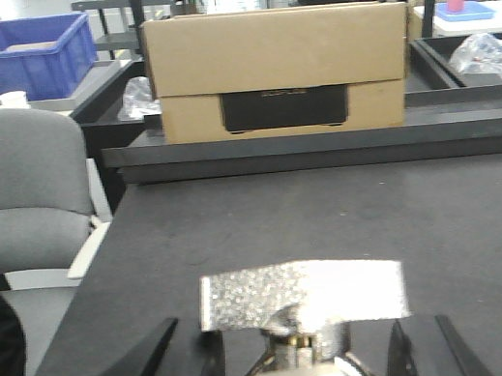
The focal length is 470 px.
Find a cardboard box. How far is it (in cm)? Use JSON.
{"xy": [276, 68], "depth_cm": 88.5}
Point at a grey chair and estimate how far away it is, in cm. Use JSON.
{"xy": [39, 203], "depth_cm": 115.4}
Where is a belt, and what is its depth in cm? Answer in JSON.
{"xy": [484, 222], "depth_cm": 77.7}
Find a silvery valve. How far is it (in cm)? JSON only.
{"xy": [302, 295], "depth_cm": 9.8}
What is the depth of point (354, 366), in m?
0.093
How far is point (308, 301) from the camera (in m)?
0.097
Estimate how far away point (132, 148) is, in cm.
91.3
